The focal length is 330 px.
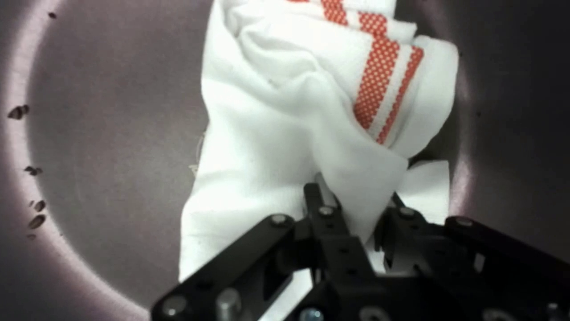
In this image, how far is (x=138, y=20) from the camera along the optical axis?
0.515ft

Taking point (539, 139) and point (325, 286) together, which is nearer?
point (325, 286)

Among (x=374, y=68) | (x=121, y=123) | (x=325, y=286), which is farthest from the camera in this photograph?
(x=121, y=123)

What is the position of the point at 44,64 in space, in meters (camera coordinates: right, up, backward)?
(-0.121, 0.049, -0.164)

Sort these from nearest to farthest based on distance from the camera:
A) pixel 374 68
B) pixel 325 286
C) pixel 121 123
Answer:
1. pixel 325 286
2. pixel 374 68
3. pixel 121 123

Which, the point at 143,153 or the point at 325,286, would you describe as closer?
the point at 325,286

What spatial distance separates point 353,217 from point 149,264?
0.133 meters

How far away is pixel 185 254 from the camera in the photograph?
163mm

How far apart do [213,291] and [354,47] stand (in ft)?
0.362

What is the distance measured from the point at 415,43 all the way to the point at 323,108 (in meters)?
0.052

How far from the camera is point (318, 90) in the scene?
0.449 feet

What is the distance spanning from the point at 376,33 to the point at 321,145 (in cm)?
5.5

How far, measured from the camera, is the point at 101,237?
0.639ft

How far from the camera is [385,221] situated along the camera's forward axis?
0.134 m

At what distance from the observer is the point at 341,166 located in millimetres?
136

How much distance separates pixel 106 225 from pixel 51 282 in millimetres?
57

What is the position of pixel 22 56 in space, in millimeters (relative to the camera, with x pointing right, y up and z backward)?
(-131, 52, -163)

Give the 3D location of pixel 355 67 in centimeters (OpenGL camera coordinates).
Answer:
(3.0, 4.1, -14.2)

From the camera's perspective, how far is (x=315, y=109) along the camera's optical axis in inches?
5.48

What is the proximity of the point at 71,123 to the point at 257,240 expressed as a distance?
0.433 feet

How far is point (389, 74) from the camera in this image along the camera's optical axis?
0.464ft

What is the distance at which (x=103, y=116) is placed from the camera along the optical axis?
0.565 ft
